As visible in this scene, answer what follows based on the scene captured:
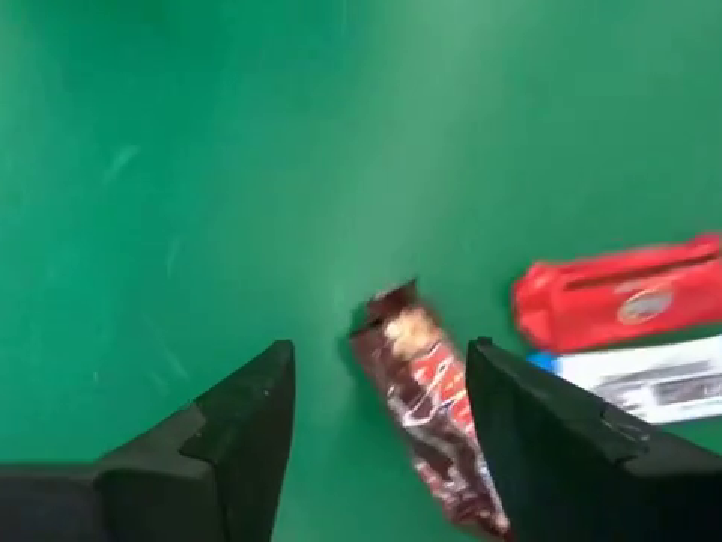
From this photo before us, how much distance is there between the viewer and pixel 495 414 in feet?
0.30

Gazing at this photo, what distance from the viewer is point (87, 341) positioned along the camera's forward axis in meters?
0.16

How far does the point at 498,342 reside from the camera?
0.610 feet

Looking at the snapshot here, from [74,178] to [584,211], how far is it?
196 mm

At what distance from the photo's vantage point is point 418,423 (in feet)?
0.51

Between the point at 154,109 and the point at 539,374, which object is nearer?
the point at 539,374

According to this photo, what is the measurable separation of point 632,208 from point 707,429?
90 millimetres

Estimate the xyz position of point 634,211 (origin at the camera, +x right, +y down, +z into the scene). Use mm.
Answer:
(111, -24, 203)

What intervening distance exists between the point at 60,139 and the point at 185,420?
153mm

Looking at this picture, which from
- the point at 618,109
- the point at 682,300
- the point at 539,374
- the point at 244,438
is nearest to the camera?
the point at 244,438

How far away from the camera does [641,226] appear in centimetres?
20.2

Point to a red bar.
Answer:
(632,294)

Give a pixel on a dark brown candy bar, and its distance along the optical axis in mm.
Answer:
[424, 407], 155 mm

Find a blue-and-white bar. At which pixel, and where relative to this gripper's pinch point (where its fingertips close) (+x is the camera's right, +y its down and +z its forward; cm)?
(647, 375), offset (9.8, 1.8, 6.9)

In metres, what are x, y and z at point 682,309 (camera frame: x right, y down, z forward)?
(0.120, 0.015, 0.187)

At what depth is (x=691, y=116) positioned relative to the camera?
214mm

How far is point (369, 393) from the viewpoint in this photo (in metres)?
0.18

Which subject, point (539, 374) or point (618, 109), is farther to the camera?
point (618, 109)

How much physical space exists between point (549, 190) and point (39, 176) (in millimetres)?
194

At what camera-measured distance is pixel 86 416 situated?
16.0 centimetres
